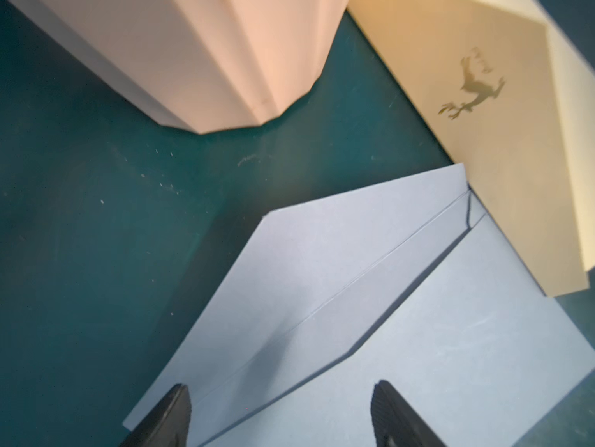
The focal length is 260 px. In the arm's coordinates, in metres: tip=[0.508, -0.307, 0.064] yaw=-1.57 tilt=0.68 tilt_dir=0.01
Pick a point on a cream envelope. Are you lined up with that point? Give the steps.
Cream envelope: pixel (520, 111)
Spot straight below the gripper: (281, 357)
Error right in the picture ≈ 0.116 m
Error up in the picture ≈ 0.112 m
Picture right, in the arm's axes = (cos(yaw), sin(yaw)) = (cos(-1.57), sin(-1.57)) = (0.001, -1.000)
Picture up, in the arm's axes = (-sin(yaw), cos(yaw)) = (1.000, 0.001)
Move = error right × picture right + error up × picture up = 0.116 × (0.001, -1.000) + 0.112 × (1.000, 0.001) = (0.112, -0.116) m
Target = tip + move = (0.508, -0.307) + (0.112, -0.116) = (0.620, -0.423) m
Distance to move = √(0.112² + (-0.116)²) = 0.161 m
Lined up (within 0.02 m)? 0.161 ≥ 0.02, so no
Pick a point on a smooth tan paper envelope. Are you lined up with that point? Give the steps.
Smooth tan paper envelope: pixel (465, 56)
Spot straight below the gripper: (281, 357)
Error right in the picture ≈ 0.096 m
Error up in the picture ≈ 0.144 m
Picture right, in the arm's axes = (cos(yaw), sin(yaw)) = (cos(-1.57), sin(-1.57)) = (0.001, -1.000)
Picture up, in the arm's axes = (-sin(yaw), cos(yaw)) = (1.000, 0.001)
Move = error right × picture right + error up × picture up = 0.096 × (0.001, -1.000) + 0.144 × (1.000, 0.001) = (0.144, -0.096) m
Target = tip + move = (0.508, -0.307) + (0.144, -0.096) = (0.652, -0.403) m
Distance to move = √(0.144² + (-0.096)²) = 0.173 m
Lined up (within 0.02 m)? 0.173 ≥ 0.02, so no
